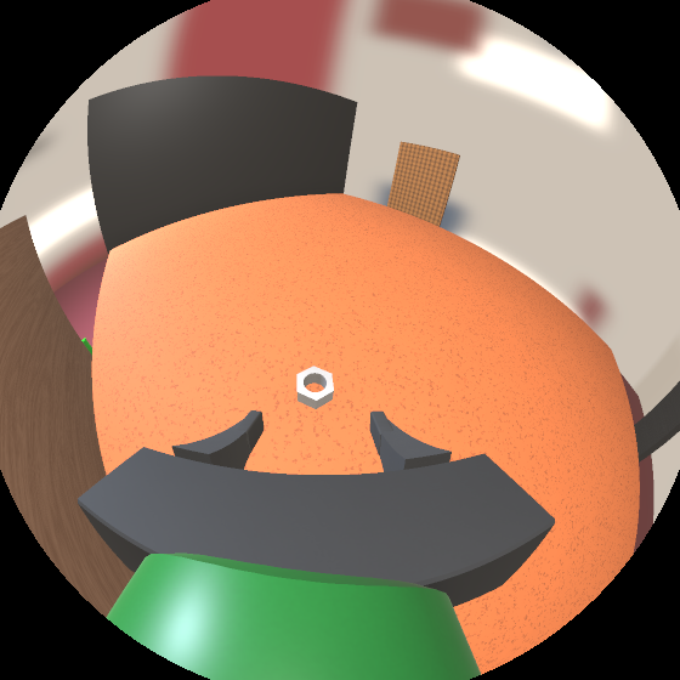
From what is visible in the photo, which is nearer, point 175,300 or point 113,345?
point 113,345

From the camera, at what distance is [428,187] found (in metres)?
1.876

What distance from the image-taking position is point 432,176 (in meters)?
1.769

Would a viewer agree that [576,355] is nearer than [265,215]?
Yes

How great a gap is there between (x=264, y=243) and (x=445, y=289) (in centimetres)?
38.3

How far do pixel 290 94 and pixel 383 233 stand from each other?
731 mm

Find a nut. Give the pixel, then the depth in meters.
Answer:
(315, 378), 0.210 meters

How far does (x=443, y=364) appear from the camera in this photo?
0.834 ft

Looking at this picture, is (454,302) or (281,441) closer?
(281,441)

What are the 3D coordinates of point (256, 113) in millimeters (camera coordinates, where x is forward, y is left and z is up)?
(479, 299, 815)

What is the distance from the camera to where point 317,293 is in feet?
1.061

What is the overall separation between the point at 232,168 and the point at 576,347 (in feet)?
3.931

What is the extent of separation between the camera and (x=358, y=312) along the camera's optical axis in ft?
0.993

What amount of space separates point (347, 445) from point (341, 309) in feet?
0.598

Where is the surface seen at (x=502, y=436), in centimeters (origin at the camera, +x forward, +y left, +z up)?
(18.9, -17.9, -10.6)

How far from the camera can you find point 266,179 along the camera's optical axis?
713 mm

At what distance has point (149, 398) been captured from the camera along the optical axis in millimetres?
169

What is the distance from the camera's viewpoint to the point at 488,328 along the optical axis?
0.325m
